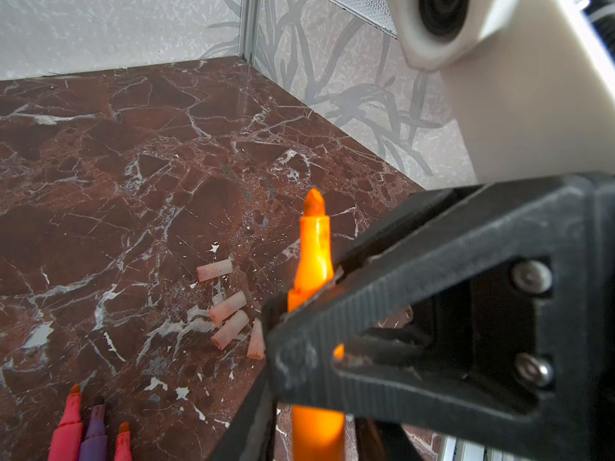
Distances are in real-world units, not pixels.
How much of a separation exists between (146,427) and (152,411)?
0.010m

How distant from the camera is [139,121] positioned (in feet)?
1.358

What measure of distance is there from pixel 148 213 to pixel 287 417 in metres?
0.262

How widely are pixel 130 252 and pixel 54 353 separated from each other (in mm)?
100

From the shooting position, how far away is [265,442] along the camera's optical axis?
0.243 ft

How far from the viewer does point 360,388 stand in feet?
0.204

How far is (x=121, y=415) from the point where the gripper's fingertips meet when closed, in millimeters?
203

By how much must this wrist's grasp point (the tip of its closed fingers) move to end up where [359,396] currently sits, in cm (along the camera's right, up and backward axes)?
(1.0, 1.3, 3.2)

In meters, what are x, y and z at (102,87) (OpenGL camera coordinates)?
(-0.338, 0.220, -0.437)

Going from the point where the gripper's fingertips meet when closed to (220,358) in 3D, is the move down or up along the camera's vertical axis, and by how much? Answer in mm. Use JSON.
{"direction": "down", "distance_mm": 63}

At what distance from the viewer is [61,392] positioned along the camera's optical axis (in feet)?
0.674

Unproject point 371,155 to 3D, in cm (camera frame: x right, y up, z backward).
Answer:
(14.1, 15.2, -56.0)

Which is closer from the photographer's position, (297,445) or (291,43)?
(297,445)

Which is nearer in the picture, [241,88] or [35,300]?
[35,300]

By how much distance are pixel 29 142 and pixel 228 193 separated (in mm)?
244

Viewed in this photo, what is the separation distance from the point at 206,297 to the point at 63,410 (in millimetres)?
124

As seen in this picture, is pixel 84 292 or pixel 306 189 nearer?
pixel 84 292

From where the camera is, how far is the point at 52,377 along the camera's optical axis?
20.9 centimetres

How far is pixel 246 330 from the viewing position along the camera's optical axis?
0.270 m

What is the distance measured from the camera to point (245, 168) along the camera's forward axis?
0.419 m

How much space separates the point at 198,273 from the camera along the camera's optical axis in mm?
285

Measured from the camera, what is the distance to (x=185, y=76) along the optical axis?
0.536 m

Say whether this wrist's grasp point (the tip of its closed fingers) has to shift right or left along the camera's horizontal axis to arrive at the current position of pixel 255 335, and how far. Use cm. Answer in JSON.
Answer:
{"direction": "left", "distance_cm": 5.4}

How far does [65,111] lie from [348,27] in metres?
0.533

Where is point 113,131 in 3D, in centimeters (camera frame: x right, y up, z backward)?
(-28.2, 13.5, -38.6)

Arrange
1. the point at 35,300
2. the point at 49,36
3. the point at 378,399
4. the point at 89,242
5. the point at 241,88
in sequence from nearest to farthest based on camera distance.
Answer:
1. the point at 378,399
2. the point at 35,300
3. the point at 89,242
4. the point at 49,36
5. the point at 241,88

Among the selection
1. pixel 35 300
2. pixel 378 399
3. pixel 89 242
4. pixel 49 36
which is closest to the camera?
pixel 378 399
